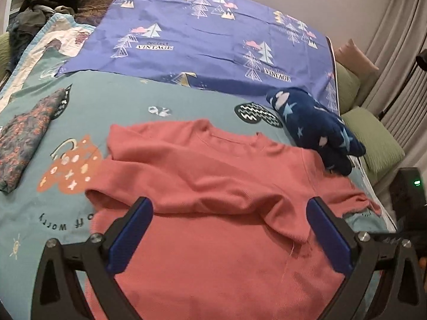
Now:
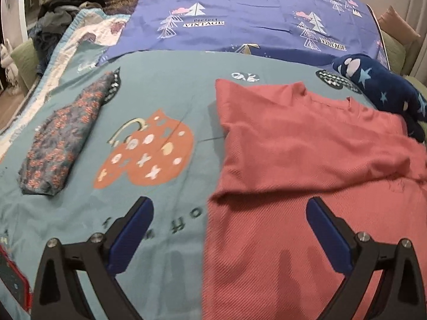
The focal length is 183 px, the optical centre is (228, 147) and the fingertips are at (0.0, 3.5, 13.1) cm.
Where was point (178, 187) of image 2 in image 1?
[84, 197]
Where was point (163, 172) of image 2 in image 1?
[78, 186]
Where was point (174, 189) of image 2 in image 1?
[81, 198]
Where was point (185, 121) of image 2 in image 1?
[100, 148]
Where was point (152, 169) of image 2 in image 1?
[72, 182]
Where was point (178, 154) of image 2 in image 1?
[89, 174]
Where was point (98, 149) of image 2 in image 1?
[43, 159]
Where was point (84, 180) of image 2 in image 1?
[31, 183]
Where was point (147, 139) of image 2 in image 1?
[74, 158]
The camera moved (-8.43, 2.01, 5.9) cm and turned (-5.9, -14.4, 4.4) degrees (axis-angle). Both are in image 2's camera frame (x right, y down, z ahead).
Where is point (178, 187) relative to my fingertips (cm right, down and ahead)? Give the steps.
Match in image 1: (84, 197)
Lens distortion: too large to triangulate
Depth by eye ≈ 16.1 cm
Right of the camera ≈ -4.6 cm
Down from the camera ≈ 3.6 cm
From the fingertips = (right, down, depth) − fingertips = (-4.6, 3.6, 16.1) − (0.0, 3.5, 13.1) = (-4.6, 0.1, 3.0) cm
Would closing now pinch that exact spot? no
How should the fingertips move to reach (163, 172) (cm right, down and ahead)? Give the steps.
Match in image 1: (78, 186)
Lens distortion: too large to triangulate
Depth by eye ≈ 17.5 cm
Right of the camera ≈ -6.5 cm
Down from the camera ≈ 2.5 cm
From the fingertips = (right, down, depth) − fingertips = (-6.5, 2.5, 17.5) − (0.0, 3.5, 13.1) = (-6.5, -1.0, 4.4) cm
Would closing now pinch that exact spot? no
